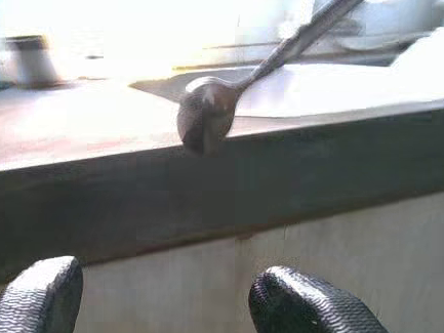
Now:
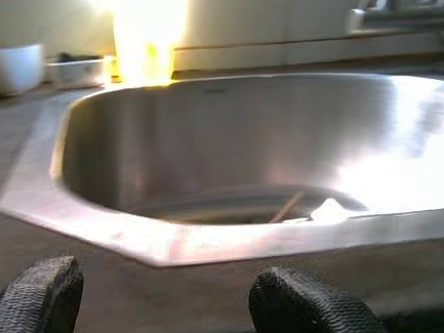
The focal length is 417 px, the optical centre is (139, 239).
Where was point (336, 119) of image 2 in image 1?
[282, 96]
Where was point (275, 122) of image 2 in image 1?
[241, 101]
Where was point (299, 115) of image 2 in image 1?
[257, 95]
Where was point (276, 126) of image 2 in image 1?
[242, 104]
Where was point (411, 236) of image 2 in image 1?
[381, 99]
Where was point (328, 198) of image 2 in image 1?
hidden
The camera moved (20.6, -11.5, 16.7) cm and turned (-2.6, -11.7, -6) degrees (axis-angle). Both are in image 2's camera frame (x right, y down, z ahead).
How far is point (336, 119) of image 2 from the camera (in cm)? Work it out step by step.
Same point in image 1: (282, 96)
Lens distortion: small
Corrected for the turn = (282, 96) rotated by (2.6, 11.7, 6) degrees = (407, 81)
Shift in x = 407 - 336 = 71 px
Pixels from centre = 407 - 139 = 268 px
Depth = (focal length · move right - pixels from centre · move ahead) / shift = (417 · 20.6 - 268 · 16.7) / 71 = (8590.2 - 4475.6) / 71 = 4114.6 / 71 = 58.0 cm
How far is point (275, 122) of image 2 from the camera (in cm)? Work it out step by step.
Same point in image 1: (241, 101)
Lens distortion: small
Corrected for the turn = (241, 101) rotated by (2.6, 11.7, 6) degrees = (357, 85)
Shift in x = 357 - 275 = 82 px
Pixels from centre = 357 - 139 = 218 px
Depth = (focal length · move right - pixels from centre · move ahead) / shift = (417 · 20.6 - 218 · 16.7) / 82 = (8590.2 - 3640.6) / 82 = 4949.6 / 82 = 60.4 cm
